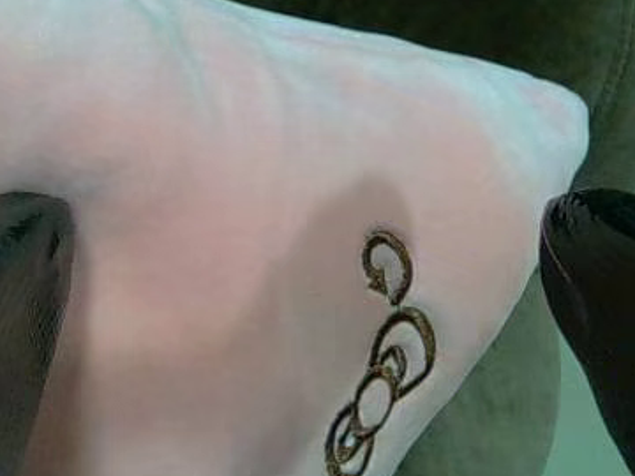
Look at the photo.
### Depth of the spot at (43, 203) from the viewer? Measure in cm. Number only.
9.6

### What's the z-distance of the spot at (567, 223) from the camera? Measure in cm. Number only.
10.5

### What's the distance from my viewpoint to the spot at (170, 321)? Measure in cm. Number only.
12.3

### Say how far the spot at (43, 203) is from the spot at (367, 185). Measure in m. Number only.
0.065

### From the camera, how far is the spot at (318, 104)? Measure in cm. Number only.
13.4

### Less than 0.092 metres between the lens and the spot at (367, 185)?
no

